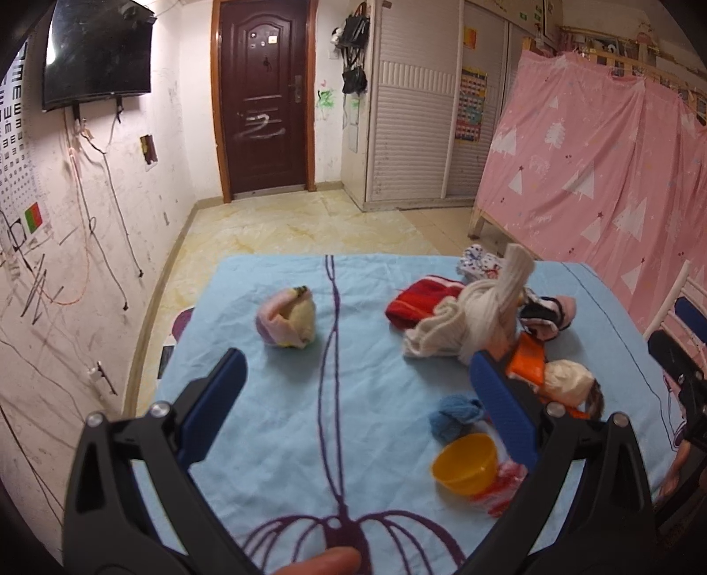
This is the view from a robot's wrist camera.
What distance is the spot at (246,67) from the camera at?
about 1.65 m
Quick one: depth of the spot at (180,97)?
about 1.53 m
Find out if the spot at (278,155) is farther than 3 m from the camera
(yes/no)
no
I want to know how far the spot at (506,330) is from the camera.
about 0.20 m
If you measured straight from the spot at (180,97) to the spot at (278,155) with a ruler, what would you get?
about 1.11 m
What is the distance between the camera and the spot at (337,232)?
about 1.91 m
